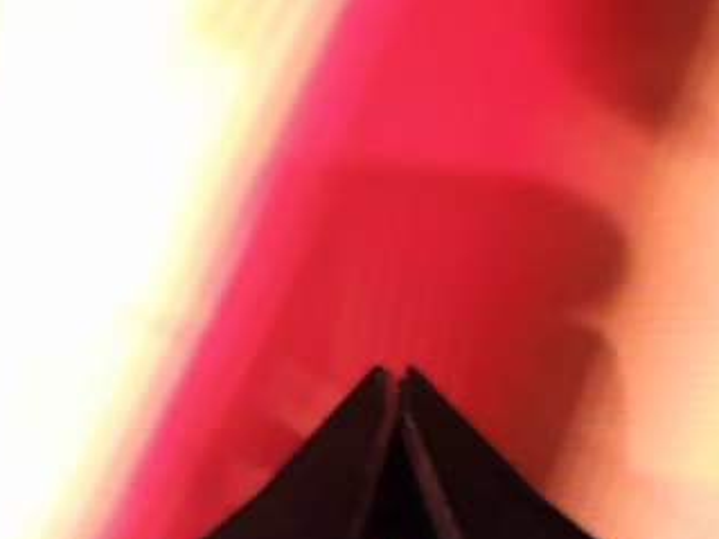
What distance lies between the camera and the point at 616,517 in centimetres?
24.9

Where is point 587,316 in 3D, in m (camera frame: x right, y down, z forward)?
(0.060, 0.012, 0.270)

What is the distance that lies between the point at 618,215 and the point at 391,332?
8.5 cm

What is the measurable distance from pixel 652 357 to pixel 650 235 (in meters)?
0.032

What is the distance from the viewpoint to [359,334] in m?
0.216

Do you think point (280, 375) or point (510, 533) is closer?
point (510, 533)

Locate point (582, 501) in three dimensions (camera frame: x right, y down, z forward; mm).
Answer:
(55, 56, 256)

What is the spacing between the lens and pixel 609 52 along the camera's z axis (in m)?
0.257

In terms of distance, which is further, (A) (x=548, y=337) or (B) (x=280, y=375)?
(A) (x=548, y=337)

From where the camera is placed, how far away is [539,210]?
0.825 feet

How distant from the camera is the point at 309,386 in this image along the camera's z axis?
21.0 centimetres

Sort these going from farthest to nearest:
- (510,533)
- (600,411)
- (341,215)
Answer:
1. (600,411)
2. (341,215)
3. (510,533)

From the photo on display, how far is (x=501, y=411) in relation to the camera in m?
0.258

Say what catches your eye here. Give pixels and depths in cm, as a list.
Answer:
- red box [409,84]: 20.7 cm

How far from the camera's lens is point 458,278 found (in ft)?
0.769

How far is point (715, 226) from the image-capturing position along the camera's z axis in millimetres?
252

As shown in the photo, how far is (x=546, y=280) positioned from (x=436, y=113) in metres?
0.066

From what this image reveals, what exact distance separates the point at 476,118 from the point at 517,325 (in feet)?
0.191
